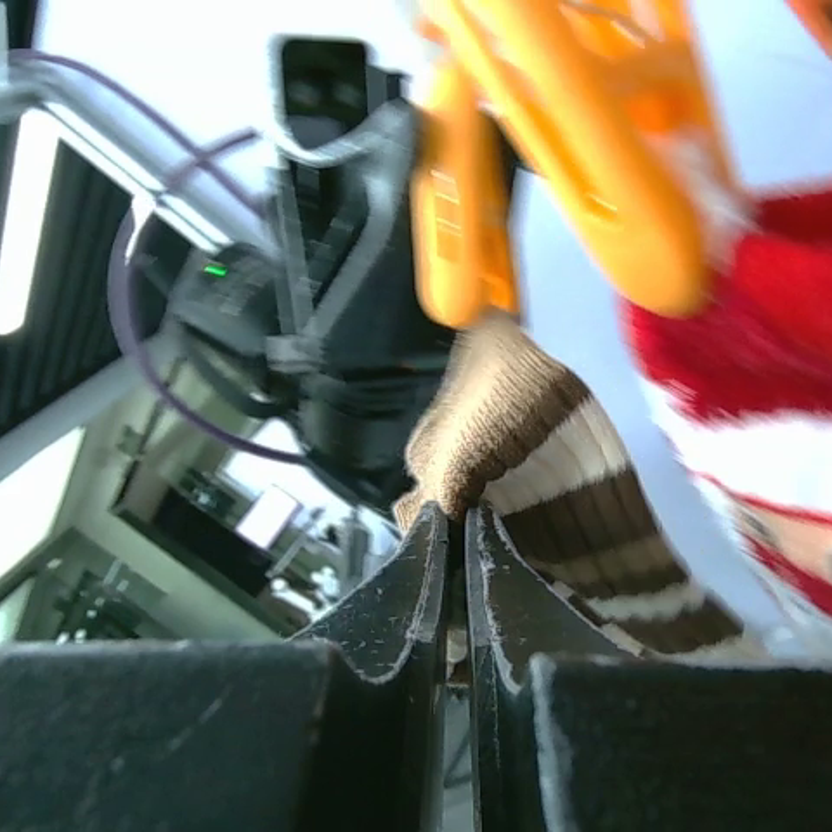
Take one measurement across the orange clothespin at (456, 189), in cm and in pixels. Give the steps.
Actual size ≈ 5.7 cm
Endpoints: (443, 65), (470, 322)
Size in the image = √((470 - 443)² + (322 - 65)²) = 258 px
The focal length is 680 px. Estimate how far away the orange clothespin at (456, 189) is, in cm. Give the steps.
Distance from the camera = focal length × actual size / size in the image = 680 × 5.7 / 258 = 15.0 cm
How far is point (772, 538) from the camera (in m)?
0.113
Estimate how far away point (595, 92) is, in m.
0.078
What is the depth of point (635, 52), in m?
0.081
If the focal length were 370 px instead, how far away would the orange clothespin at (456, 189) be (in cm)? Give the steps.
Distance from the camera = focal length × actual size / size in the image = 370 × 5.7 / 258 = 8.2 cm
